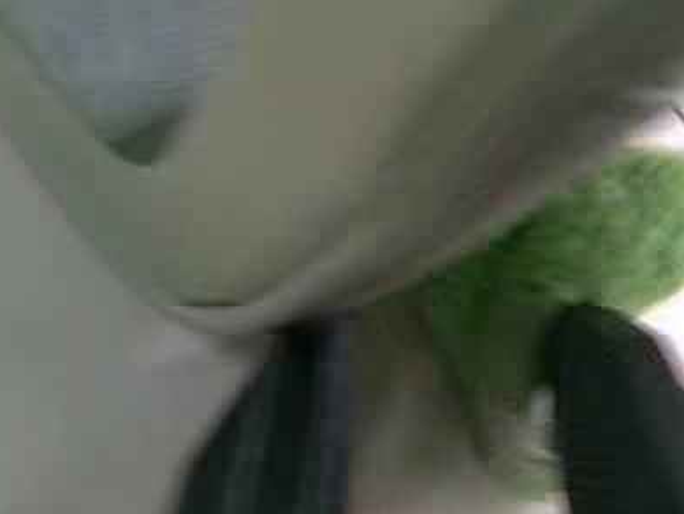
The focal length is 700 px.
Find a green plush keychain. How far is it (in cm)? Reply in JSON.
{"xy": [628, 233], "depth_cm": 8.8}
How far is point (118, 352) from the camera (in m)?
0.094
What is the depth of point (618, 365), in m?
0.075
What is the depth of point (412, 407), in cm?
9.6
